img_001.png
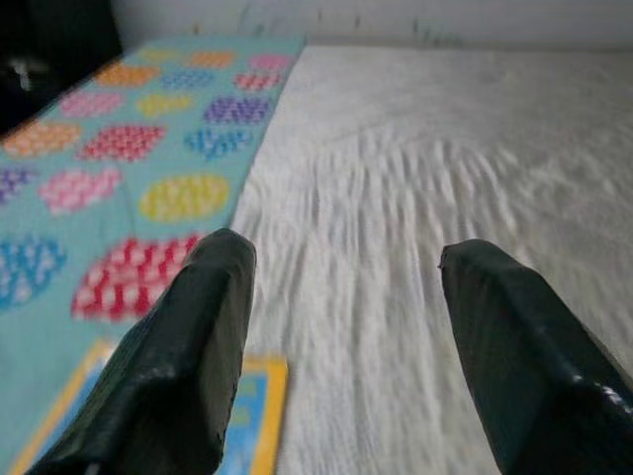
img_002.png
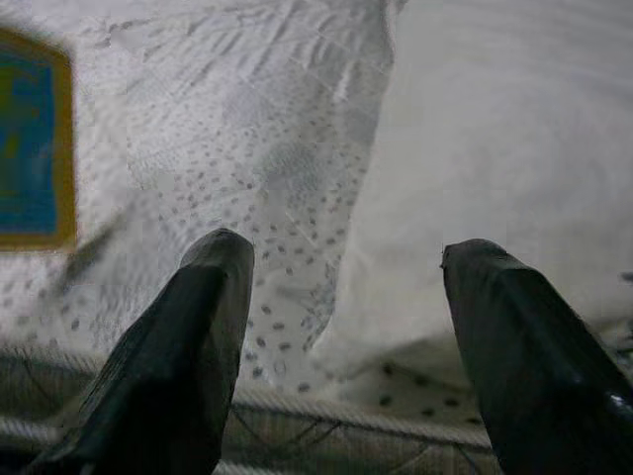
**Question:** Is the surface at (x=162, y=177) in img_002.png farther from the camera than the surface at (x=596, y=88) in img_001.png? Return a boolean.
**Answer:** false

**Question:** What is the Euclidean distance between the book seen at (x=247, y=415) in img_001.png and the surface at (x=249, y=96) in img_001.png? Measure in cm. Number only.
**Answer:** 73.4

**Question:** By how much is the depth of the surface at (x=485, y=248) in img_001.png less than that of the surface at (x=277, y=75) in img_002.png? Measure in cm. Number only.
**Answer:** 47.2

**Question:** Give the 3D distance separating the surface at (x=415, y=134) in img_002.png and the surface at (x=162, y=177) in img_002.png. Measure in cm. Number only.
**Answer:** 25.2

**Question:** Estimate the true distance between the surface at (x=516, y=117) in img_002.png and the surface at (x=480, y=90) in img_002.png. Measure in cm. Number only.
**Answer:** 4.0

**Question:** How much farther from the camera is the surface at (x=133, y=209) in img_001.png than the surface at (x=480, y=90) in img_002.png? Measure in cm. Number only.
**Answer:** 30.3

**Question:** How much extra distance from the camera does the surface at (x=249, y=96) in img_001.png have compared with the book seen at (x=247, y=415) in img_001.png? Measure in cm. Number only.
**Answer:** 57.1

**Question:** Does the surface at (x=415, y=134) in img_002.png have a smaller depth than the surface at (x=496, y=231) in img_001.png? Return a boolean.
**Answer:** true

